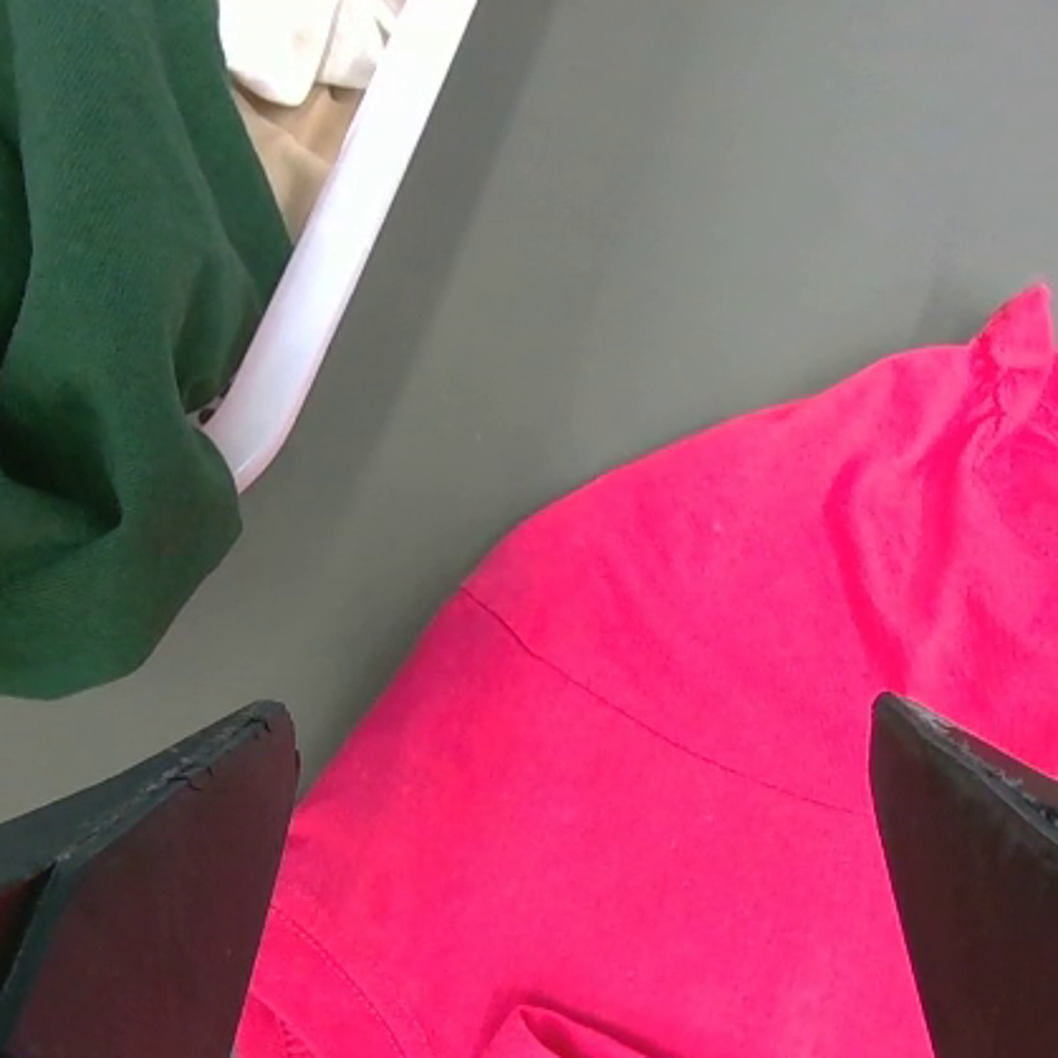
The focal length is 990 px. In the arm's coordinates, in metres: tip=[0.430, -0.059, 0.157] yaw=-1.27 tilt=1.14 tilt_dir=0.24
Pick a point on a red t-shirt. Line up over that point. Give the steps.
Red t-shirt: at (584, 955)
Going straight down, the gripper lands at: (531, 788)
Gap right in the image ≈ 0.015 m
Gap up in the image ≈ -0.044 m
Image right, in the arm's axes = (cos(yaw), sin(yaw)) = (cos(-1.27), sin(-1.27)) = (0.296, -0.955)
Image up, in the arm's axes = (-sin(yaw), cos(yaw)) = (0.955, 0.296)
Move = gap right · image right + gap up · image up = 0.015 · (0.296, -0.955) + (-0.044) · (0.955, 0.296) = (-0.038, -0.027) m
Target = tip + move = (0.430, -0.059) + (-0.038, -0.027) = (0.392, -0.086) m
Distance to move = √((-0.038)² + (-0.027)²) = 0.047 m
Lined up before the move (within 0.02 m)? 0.047 ≥ 0.02, so no
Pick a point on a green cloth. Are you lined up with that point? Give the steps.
Green cloth: at (21, 243)
Going straight down, the gripper lands at: (531, 788)
Gap right in the image ≈ -0.094 m
Gap up in the image ≈ 0.082 m
Image right, in the arm's axes = (cos(yaw), sin(yaw)) = (cos(-1.27), sin(-1.27)) = (0.296, -0.955)
Image up, in the arm's axes = (-sin(yaw), cos(yaw)) = (0.955, 0.296)
Move = gap right · image right + gap up · image up = -0.094 · (0.296, -0.955) + 0.082 · (0.955, 0.296) = (0.050, 0.114) m
Target = tip + move = (0.430, -0.059) + (0.050, 0.114) = (0.480, 0.055) m
Distance to move = √(0.050² + 0.114²) = 0.124 m
Lined up (within 0.02 m)? 0.124 ≥ 0.02, so no
